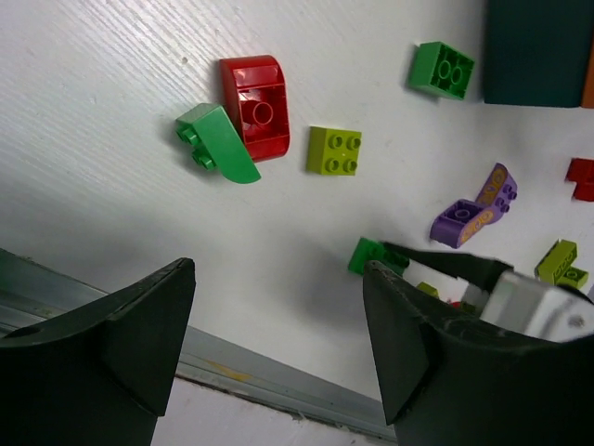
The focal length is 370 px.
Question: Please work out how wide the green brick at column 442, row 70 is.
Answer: The green brick at column 442, row 70: about 0.035 meters.

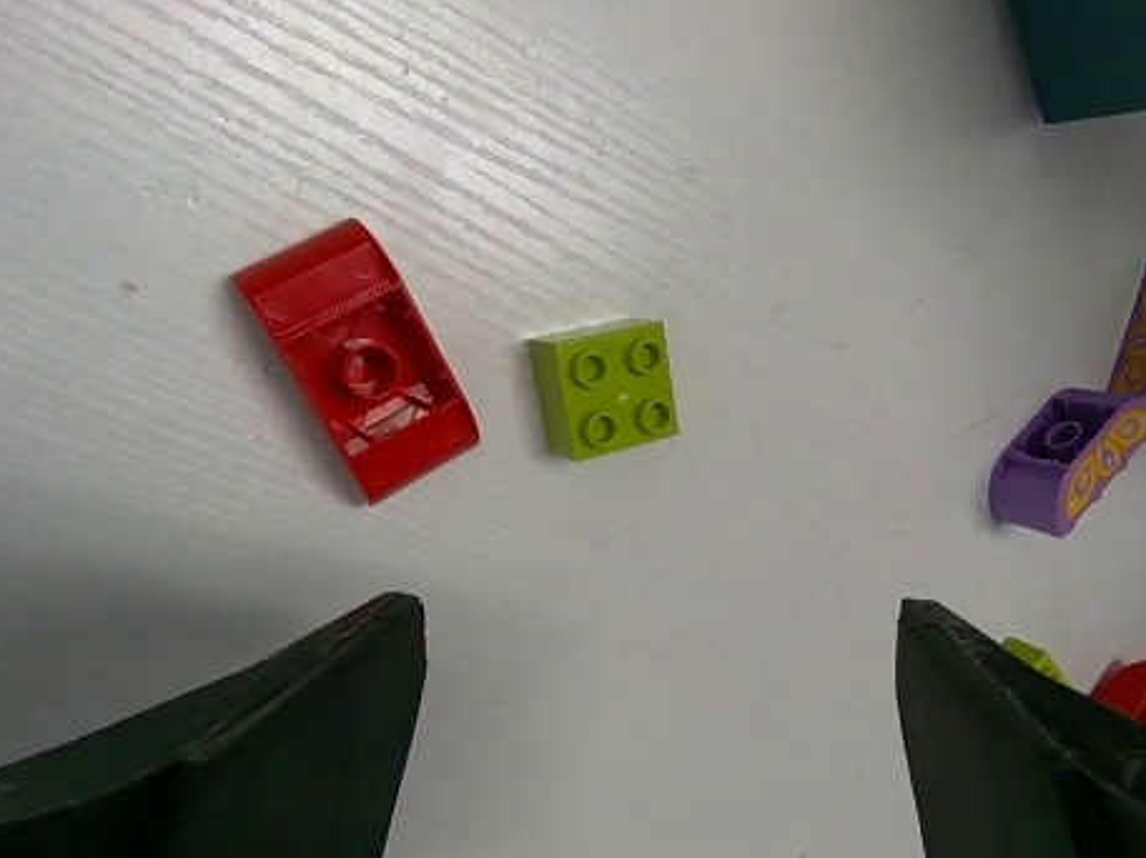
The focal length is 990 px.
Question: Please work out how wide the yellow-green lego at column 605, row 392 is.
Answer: The yellow-green lego at column 605, row 392: about 0.035 meters.

